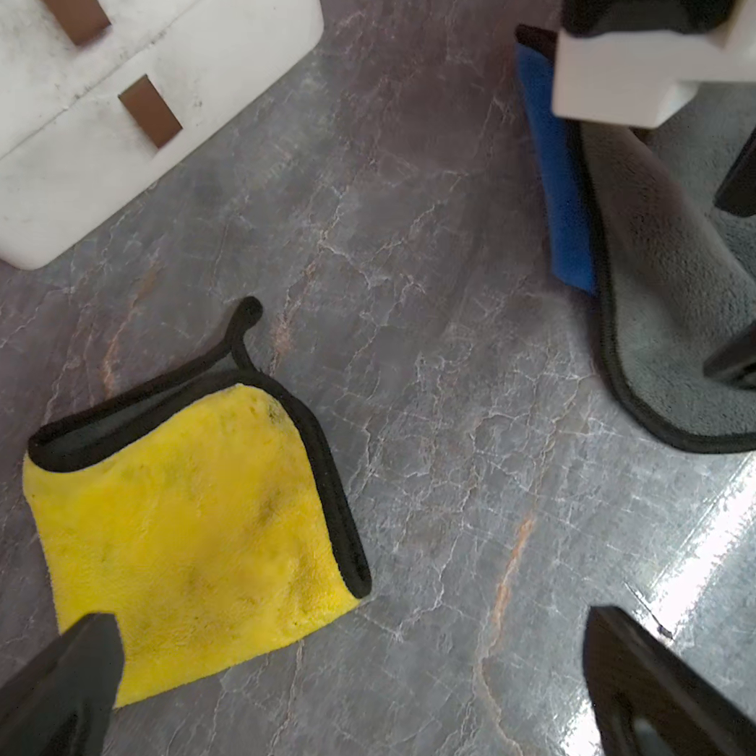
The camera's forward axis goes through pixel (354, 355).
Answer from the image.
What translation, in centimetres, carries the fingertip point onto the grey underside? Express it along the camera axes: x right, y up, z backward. (18.4, 9.5, -15.7)
